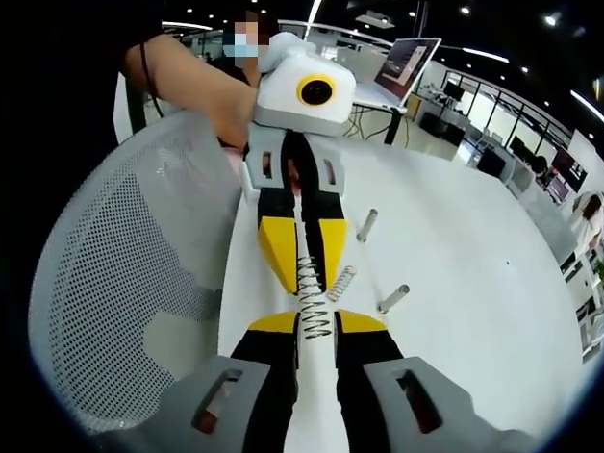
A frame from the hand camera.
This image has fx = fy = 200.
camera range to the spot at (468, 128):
344.0 cm
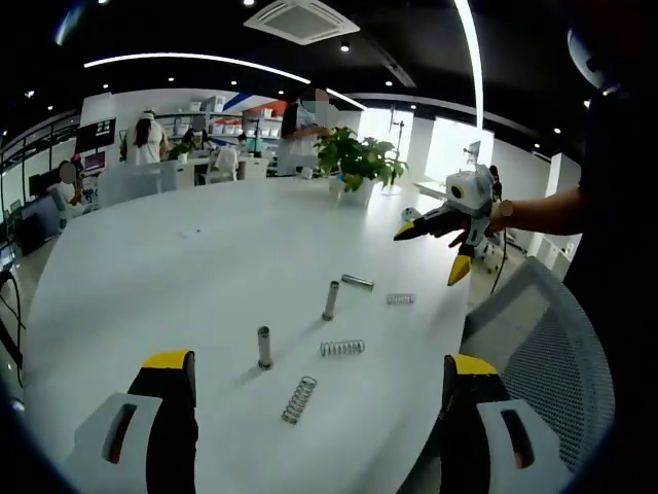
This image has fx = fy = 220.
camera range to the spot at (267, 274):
37.0 cm
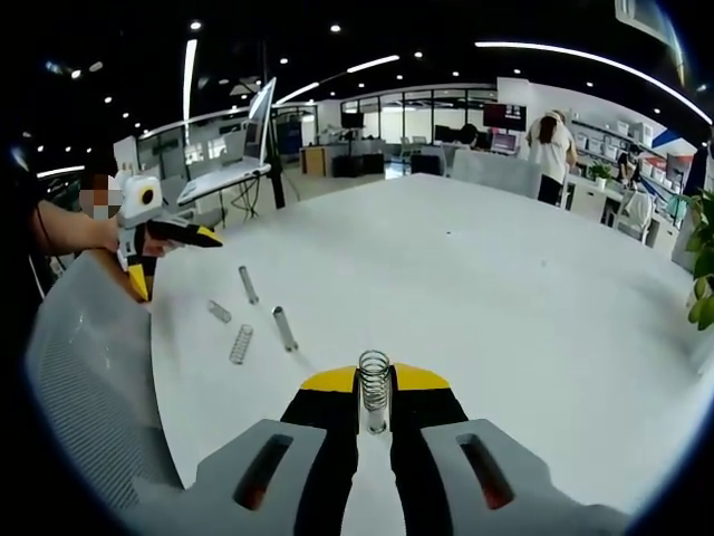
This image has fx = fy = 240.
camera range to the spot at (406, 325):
27.7 cm
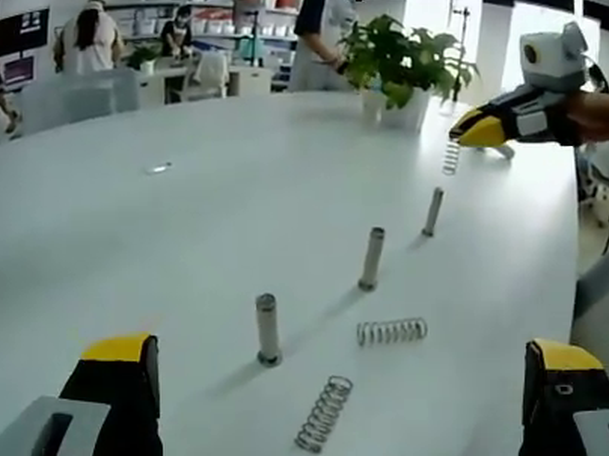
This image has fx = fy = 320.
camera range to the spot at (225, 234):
34.1 cm
